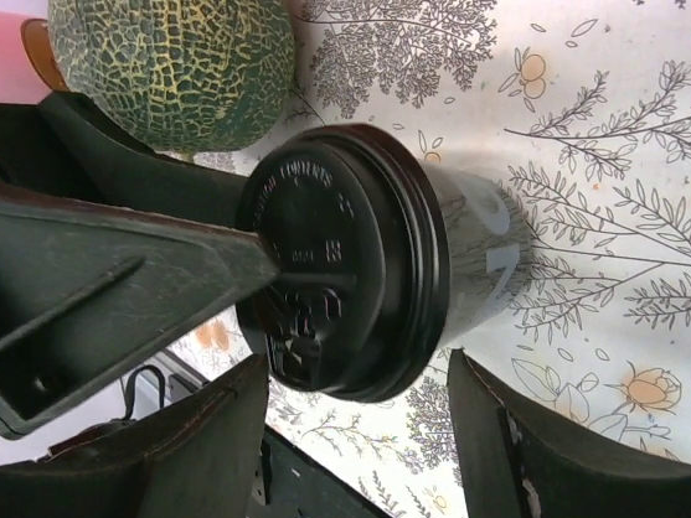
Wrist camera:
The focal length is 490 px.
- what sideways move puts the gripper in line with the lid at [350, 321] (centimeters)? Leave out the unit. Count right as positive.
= -0.2
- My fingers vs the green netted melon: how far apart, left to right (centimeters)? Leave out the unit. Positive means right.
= -7.6
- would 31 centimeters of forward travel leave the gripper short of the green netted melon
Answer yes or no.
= no
